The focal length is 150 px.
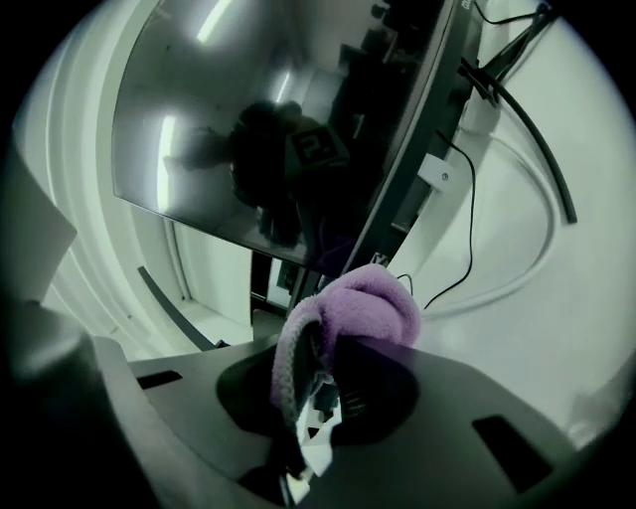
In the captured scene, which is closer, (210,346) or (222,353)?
(222,353)

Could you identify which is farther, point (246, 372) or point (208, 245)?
point (208, 245)

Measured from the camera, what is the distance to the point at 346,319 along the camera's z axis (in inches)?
3.77

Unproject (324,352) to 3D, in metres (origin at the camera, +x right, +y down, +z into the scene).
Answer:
(0.002, 0.068, 0.096)

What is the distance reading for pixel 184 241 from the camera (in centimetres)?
70.8

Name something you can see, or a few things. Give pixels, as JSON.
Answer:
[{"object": "purple cloth", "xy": [358, 304]}, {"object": "monitor", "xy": [269, 119]}]

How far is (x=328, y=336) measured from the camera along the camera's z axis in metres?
0.095

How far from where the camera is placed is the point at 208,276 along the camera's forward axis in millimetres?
815

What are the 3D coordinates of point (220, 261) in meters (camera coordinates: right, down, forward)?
(-0.550, 0.033, 0.729)

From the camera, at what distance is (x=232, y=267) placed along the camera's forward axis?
2.407 feet

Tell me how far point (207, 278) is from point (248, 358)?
103.8 centimetres

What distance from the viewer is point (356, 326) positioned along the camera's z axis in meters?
0.095

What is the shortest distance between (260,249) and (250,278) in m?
0.702

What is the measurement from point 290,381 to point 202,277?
1081 mm

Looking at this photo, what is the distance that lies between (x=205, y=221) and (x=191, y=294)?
130.8cm

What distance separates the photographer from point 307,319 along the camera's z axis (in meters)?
0.089

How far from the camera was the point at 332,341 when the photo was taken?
0.311ft

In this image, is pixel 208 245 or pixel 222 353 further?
pixel 208 245
